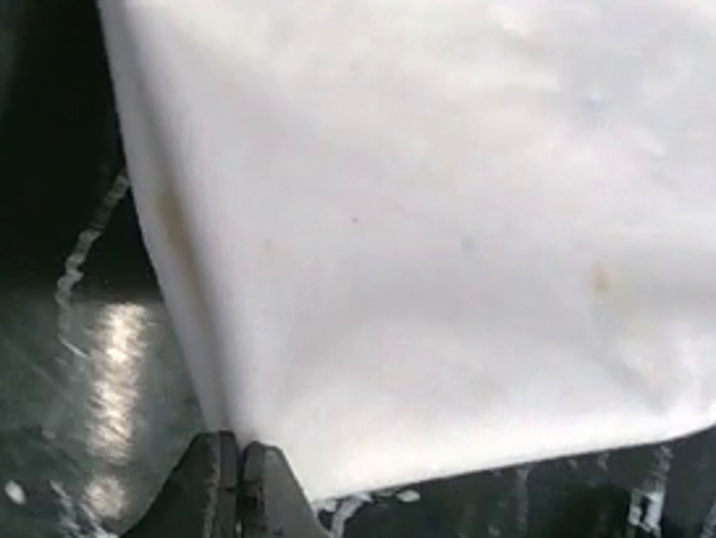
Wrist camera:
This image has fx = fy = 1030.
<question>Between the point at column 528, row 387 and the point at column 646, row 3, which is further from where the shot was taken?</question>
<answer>point at column 646, row 3</answer>
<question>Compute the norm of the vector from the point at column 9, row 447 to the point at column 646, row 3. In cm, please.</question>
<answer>17.7</answer>
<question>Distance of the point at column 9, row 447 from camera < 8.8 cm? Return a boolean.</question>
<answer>False</answer>
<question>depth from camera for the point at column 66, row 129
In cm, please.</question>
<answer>19.0</answer>
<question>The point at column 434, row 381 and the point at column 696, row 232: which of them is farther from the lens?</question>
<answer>point at column 696, row 232</answer>
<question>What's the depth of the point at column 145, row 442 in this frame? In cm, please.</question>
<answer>22.0</answer>
